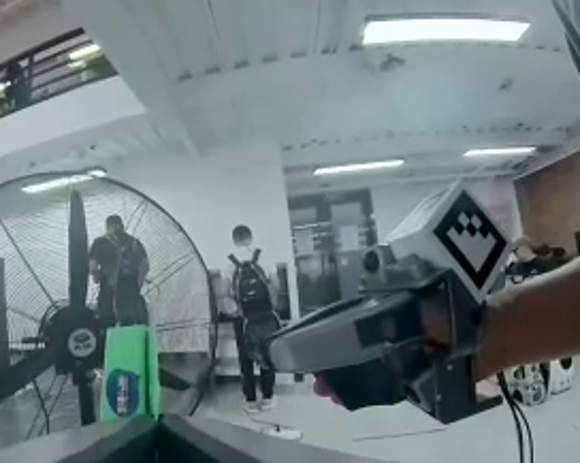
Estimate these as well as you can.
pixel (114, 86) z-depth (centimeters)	242
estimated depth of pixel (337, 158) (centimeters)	419
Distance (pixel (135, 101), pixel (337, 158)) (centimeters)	255
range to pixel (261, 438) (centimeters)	9
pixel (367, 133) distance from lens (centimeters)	388
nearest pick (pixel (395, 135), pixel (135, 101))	pixel (135, 101)
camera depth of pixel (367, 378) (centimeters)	24
